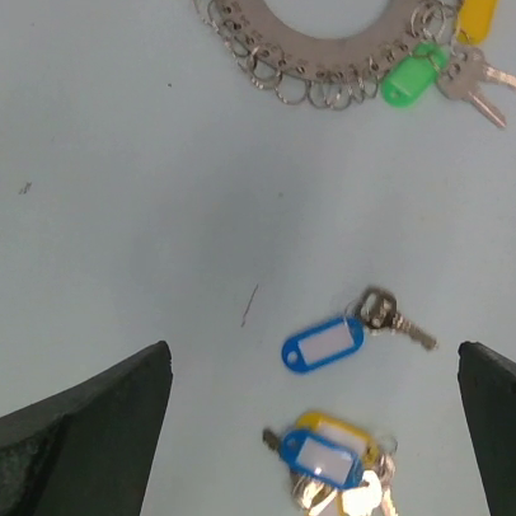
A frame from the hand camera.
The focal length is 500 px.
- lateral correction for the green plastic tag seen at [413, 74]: right
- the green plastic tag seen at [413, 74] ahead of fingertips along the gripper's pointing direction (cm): 21.4
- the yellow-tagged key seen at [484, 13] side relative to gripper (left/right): right
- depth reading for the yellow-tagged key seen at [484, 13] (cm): 30.5
